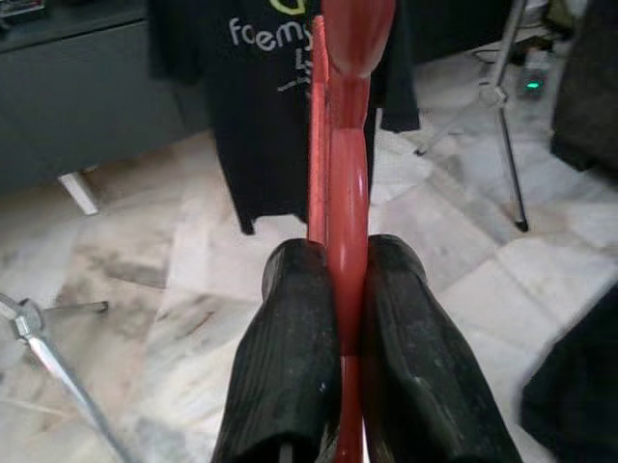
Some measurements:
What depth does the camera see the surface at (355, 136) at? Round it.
Roughly 4 inches.
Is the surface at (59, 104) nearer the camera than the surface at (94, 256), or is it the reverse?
The surface at (59, 104).
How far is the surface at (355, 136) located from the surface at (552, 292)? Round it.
Roughly 39 inches.
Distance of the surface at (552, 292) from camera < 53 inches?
Yes.
